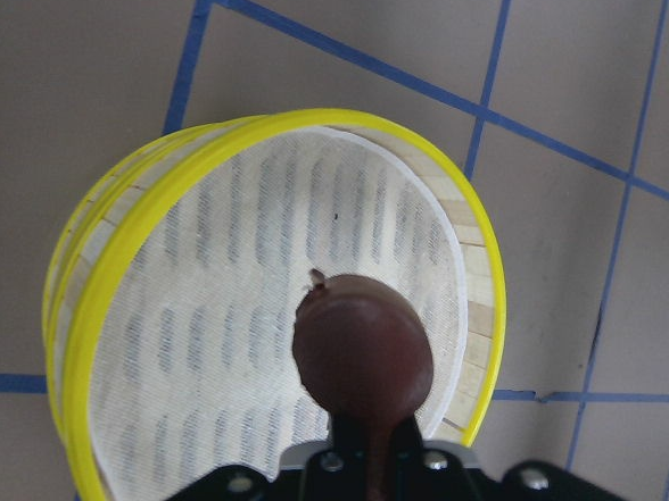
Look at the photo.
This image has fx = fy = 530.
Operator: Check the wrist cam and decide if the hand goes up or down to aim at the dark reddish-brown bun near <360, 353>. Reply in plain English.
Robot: To aim directly at the dark reddish-brown bun near <360, 353>, the end effector must shift, in its own camera frame, up.
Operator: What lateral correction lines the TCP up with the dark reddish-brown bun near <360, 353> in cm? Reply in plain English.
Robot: The left-right offset of the dark reddish-brown bun near <360, 353> with respect to the end effector is 0.4 cm to the left.
